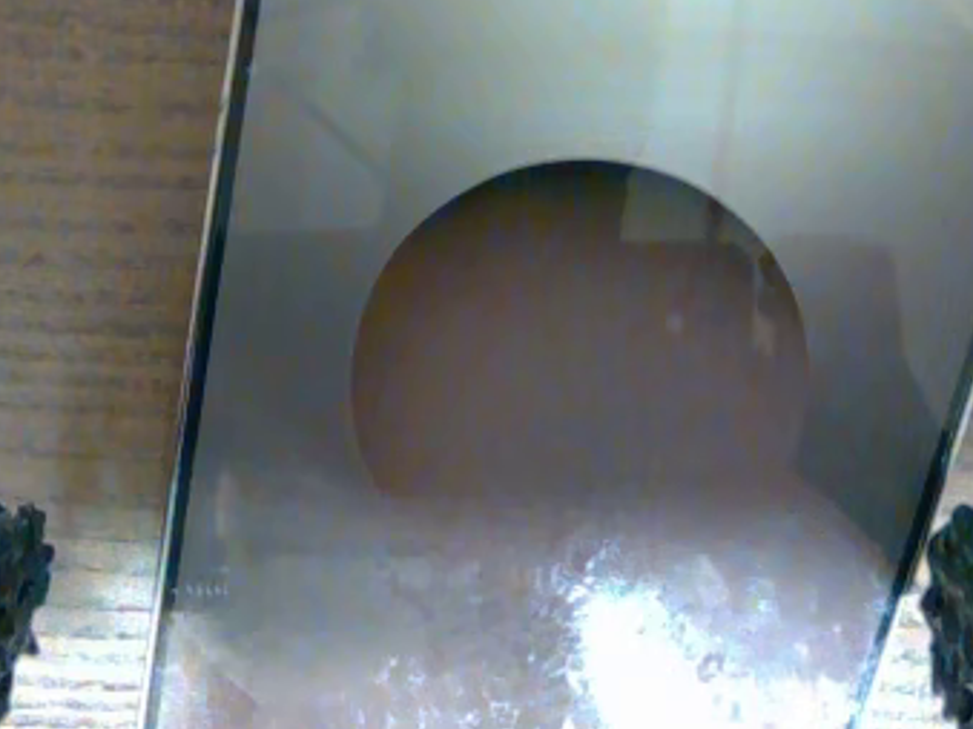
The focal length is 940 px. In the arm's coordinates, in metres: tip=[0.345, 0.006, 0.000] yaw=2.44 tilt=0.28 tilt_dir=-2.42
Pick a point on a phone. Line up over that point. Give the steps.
Phone: pixel (650, 81)
Where the gripper would land: (478, 517)
Error right in the picture ≈ 0.017 m
Error up in the picture ≈ 0.048 m
Picture right, in the arm's axes = (cos(yaw), sin(yaw)) = (cos(2.44), sin(2.44)) = (-0.764, 0.645)
Picture up, in the arm's axes = (-sin(yaw), cos(yaw)) = (-0.645, -0.764)
Move = error right × picture right + error up × picture up = 0.017 × (-0.764, 0.645) + 0.048 × (-0.645, -0.764) = (-0.044, -0.026) m
New position = tip + move = (0.345, 0.006) + (-0.044, -0.026) = (0.301, -0.020) m
Distance to move = √((-0.044)² + (-0.026)²) = 0.051 m
Already lined up (within 0.02 m)? 0.051 ≥ 0.02, so no
